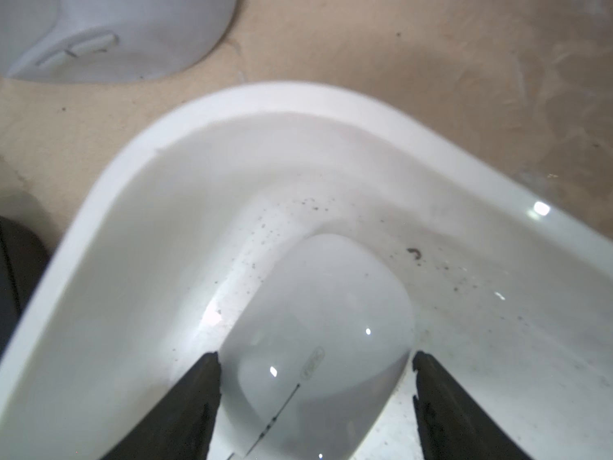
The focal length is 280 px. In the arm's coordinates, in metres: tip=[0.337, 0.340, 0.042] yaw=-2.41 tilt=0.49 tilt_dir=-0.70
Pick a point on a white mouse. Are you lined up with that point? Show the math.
White mouse: at (316, 349)
Spot straight below the gripper: (320, 372)
Gap right in the picture ≈ -0.001 m
Gap up in the picture ≈ 0.009 m
Picture right, in the arm's axes = (cos(yaw), sin(yaw)) = (cos(-2.41), sin(-2.41)) = (-0.744, -0.668)
Picture up, in the arm's axes = (-sin(yaw), cos(yaw)) = (0.668, -0.744)
Move = gap right × picture right + gap up × picture up = -0.001 × (-0.744, -0.668) + 0.009 × (0.668, -0.744) = (0.007, -0.006) m
New position = tip + move = (0.337, 0.340) + (0.007, -0.006) = (0.344, 0.334) m
Length of the move = √(0.007² + (-0.006)²) = 0.009 m
Lined up (within 0.02 m)? 0.009 < 0.02, so yes
